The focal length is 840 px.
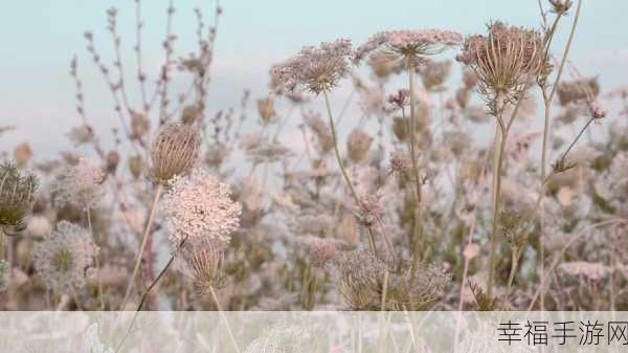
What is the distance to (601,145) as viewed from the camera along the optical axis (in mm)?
6035

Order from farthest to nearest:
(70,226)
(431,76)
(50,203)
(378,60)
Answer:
(50,203)
(431,76)
(70,226)
(378,60)

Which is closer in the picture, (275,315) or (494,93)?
(494,93)

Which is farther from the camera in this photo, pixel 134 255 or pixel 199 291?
pixel 134 255

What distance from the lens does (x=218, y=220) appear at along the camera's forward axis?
1843 millimetres

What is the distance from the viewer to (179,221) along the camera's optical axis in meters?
1.81

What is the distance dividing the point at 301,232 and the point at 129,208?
1.58 meters

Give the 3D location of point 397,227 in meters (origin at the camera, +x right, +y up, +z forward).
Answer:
(0.51, -0.31, 5.13)

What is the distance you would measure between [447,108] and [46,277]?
417 cm

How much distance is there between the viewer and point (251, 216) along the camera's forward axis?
17.2 ft

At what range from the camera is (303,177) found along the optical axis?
5016 mm

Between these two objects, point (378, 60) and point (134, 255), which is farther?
point (134, 255)

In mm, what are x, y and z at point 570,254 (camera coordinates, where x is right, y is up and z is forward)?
(1550, -467, 5059)

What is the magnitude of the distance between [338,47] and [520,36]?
0.48m

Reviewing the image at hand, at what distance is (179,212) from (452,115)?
15.6 ft

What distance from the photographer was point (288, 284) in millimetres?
5328

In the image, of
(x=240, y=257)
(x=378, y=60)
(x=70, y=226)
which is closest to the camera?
(x=378, y=60)

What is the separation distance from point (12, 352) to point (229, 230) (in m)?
2.17

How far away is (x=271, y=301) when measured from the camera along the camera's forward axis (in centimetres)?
377

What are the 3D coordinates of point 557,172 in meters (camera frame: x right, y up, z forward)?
(0.61, 0.01, 2.11)

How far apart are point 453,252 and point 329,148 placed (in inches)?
48.8

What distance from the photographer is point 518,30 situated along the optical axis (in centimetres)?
190

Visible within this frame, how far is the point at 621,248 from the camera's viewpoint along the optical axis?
4555mm
